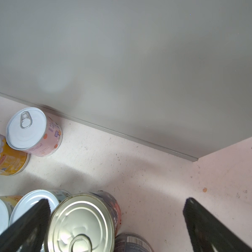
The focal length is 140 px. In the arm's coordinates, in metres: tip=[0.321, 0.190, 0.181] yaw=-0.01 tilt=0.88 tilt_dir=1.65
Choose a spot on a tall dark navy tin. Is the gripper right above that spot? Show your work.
Tall dark navy tin: at (82, 220)
Where the gripper would land: (125, 196)
Offset right in the image ≈ -0.042 m
Offset up in the image ≈ -0.018 m
Image right, in the arm's axes = (cos(yaw), sin(yaw)) = (cos(-0.01), sin(-0.01)) = (1.000, -0.010)
Image up, in the arm's axes = (-sin(yaw), cos(yaw)) = (0.010, 1.000)
Move = offset right × image right + offset up × image up = -0.042 × (1.000, -0.010) + (-0.018) × (0.010, 1.000) = (-0.042, -0.018) m
Target = tip + move = (0.321, 0.190) + (-0.042, -0.018) = (0.279, 0.172) m
Distance to move = √((-0.042)² + (-0.018)²) = 0.046 m
Lined up (within 0.02 m)? 0.046 ≥ 0.02, so no
